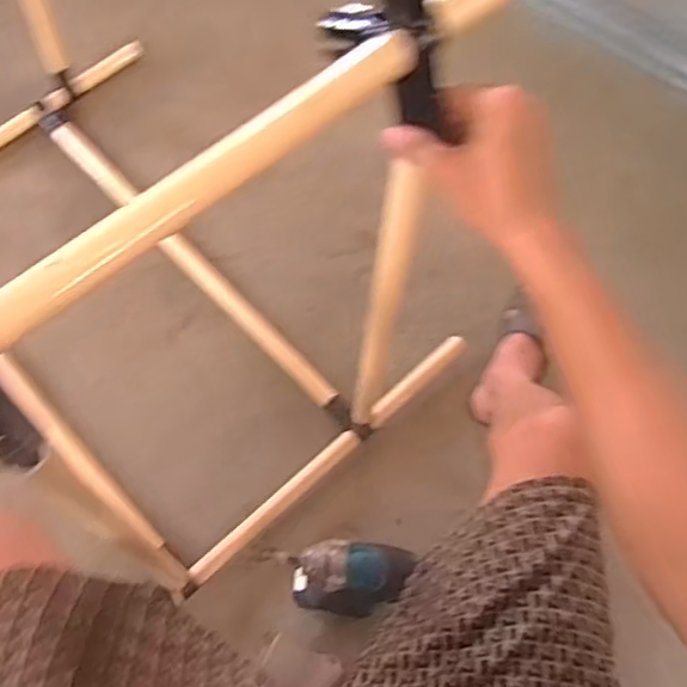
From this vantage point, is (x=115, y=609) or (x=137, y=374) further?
(x=137, y=374)

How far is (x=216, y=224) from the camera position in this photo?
1265 mm

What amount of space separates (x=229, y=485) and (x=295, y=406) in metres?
0.159

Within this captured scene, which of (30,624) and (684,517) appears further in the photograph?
(30,624)

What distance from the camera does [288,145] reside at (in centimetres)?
45.9

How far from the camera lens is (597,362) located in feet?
1.446

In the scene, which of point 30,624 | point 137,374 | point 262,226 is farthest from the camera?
point 262,226

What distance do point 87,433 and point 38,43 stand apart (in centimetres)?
66.2

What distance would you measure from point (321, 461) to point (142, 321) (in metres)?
0.393

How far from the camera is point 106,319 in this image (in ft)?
3.852

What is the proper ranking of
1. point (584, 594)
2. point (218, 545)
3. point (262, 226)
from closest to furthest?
point (584, 594) < point (218, 545) < point (262, 226)

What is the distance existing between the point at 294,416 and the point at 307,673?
401 mm

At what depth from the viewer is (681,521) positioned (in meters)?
0.406

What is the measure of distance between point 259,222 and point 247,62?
0.365 metres

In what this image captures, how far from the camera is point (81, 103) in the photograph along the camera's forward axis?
1328 mm

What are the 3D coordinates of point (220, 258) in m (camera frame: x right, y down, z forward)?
(-0.220, -0.147, 1.272)

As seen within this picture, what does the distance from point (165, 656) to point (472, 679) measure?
0.251m

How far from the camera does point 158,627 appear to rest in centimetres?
59.4

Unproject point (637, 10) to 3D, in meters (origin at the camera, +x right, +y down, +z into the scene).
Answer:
(0.507, -0.576, 1.394)

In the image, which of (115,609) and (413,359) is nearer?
(115,609)

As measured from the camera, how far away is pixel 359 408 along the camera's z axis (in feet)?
3.307

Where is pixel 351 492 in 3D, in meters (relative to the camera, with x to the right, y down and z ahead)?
(0.011, 0.225, 1.059)

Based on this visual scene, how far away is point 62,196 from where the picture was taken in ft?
4.090
